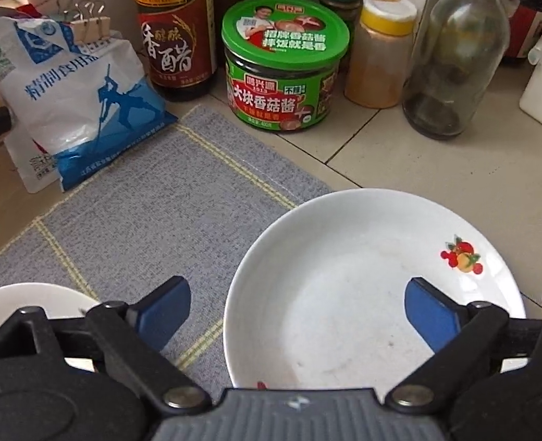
Input: Would you say the point at (199,4) lies more than 600 millimetres from where the camera is? True or false?
Output: False
Input: camera distance: the point at (138,267) less than the point at (523,155)? True or false?
Output: True
Input: Which has more distance from the camera: the point at (48,286) or the point at (322,81)?
Output: The point at (322,81)
Input: camera to the point at (150,17) distance pls
Roughly is fine.
Output: 269 millimetres
